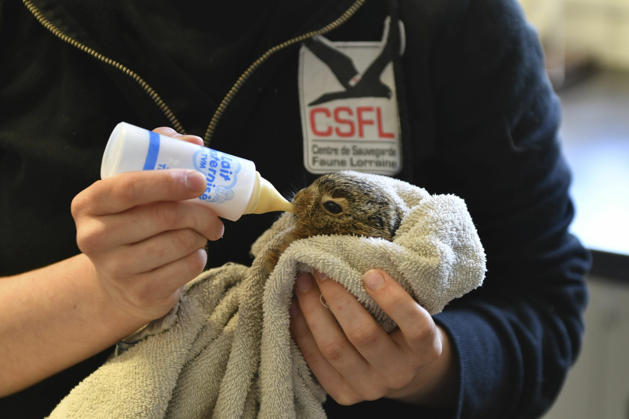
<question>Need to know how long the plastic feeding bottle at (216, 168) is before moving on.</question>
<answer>0.113 metres</answer>
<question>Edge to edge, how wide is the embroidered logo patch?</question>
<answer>0.076 metres</answer>
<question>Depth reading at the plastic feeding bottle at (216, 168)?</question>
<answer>0.415 metres</answer>
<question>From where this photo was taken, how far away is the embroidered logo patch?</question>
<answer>0.552 metres</answer>
